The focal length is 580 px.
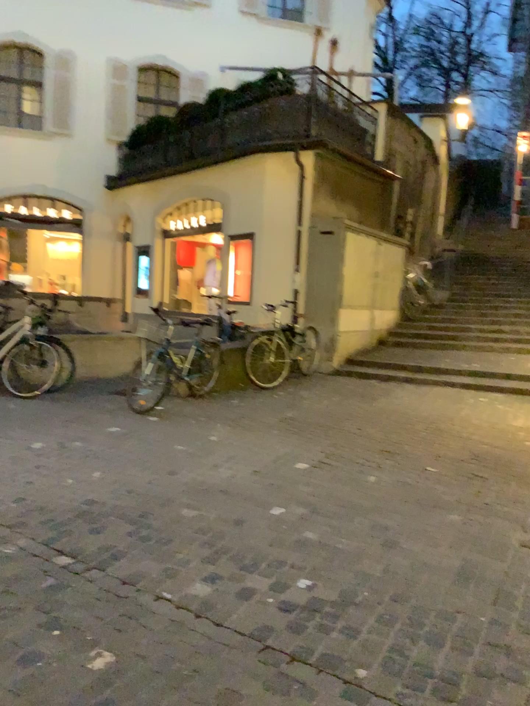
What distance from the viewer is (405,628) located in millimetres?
2355

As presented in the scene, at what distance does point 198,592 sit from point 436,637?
1.00 meters

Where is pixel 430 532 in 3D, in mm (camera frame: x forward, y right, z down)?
(3236, 923, 1037)

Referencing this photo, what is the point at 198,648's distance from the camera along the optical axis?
7.17 ft

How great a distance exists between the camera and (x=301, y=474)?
4.11 m

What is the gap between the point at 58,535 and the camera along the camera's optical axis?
3.06m

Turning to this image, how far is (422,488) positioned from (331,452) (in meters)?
0.90

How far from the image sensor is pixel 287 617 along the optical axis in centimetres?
240

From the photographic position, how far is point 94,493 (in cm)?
364

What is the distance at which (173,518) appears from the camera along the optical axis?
3.32 metres

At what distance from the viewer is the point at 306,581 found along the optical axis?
2682mm

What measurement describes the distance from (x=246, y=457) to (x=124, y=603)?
6.70 feet

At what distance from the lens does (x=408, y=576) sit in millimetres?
2762

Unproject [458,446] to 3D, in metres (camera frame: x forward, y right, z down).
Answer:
(4.82, 1.60, 0.84)

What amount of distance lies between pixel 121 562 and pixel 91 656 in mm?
710

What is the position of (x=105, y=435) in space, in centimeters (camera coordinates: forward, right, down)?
(483, -131, 75)
